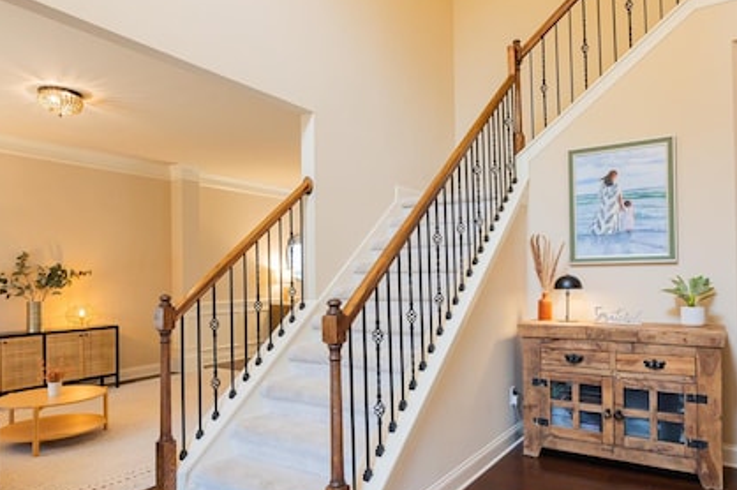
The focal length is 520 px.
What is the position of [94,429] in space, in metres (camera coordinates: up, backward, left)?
(-1.45, -4.15, 2.15)

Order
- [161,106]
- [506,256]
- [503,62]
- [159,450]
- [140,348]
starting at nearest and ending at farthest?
[159,450], [506,256], [161,106], [503,62], [140,348]

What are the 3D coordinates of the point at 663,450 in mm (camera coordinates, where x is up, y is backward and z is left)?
(-1239, -3029, -1784)

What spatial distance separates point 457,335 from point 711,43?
8.50 ft

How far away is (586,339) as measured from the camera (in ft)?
10.8

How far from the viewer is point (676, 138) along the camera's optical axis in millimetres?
3515

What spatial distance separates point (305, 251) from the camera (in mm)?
3976

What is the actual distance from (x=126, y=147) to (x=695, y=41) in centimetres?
585

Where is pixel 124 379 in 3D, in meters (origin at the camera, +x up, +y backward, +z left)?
(-1.71, -6.67, 3.07)

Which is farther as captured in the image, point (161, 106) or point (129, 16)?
point (161, 106)

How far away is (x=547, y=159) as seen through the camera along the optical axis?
4037 millimetres

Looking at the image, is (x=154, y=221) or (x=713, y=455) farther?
(x=154, y=221)

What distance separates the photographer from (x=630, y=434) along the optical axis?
3.16 metres

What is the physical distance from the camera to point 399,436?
2.49m

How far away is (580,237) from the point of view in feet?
12.6

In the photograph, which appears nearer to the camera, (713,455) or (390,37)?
(713,455)

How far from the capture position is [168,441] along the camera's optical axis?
9.33 ft

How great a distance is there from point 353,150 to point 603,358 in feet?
8.26

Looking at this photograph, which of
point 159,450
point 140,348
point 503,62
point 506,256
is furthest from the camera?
point 140,348

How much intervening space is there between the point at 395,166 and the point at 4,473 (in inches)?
148

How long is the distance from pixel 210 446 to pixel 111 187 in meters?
4.89

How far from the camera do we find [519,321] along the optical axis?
12.3 feet

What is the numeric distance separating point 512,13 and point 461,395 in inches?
174
